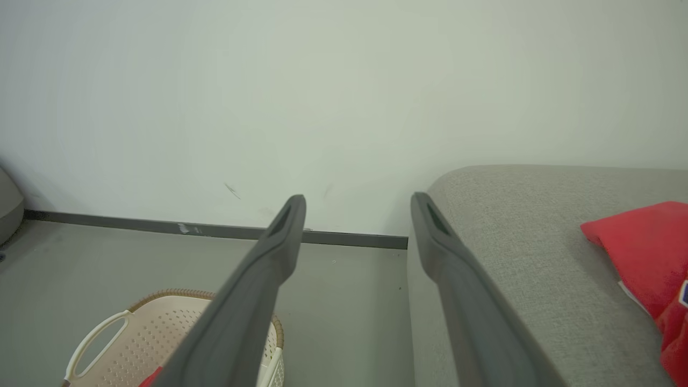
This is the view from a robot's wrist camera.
1. Order pixel 630,170 and pixel 98,20 by distance to the camera: which is closest?
pixel 630,170
2. Which lies at the greater depth: the wall at 322,80 or pixel 381,19?
the wall at 322,80
3. Pixel 158,321 vs pixel 571,370, which is nearer the lens?
pixel 571,370
4. How far away from the viewer does pixel 88,359 sit (mm)?
~496 millimetres
5. Depth reading at pixel 286,140 (mm)?
~573 millimetres
6. dist pixel 88,359 to the wall at 322,80 (mm)?
~715 millimetres
